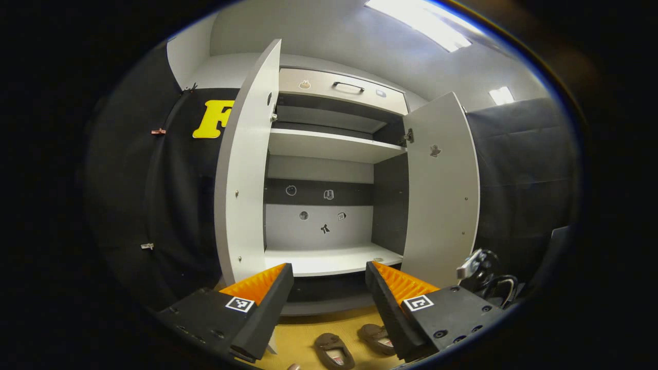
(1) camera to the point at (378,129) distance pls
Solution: Roughly 75.8 centimetres.
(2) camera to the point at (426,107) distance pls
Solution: Roughly 42.8 centimetres.
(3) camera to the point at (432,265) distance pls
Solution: Roughly 36.8 centimetres.
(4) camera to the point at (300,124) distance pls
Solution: Roughly 74.2 centimetres.
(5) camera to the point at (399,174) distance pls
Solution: Roughly 60.4 centimetres.
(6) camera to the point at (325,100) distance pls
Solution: Roughly 51.8 centimetres.
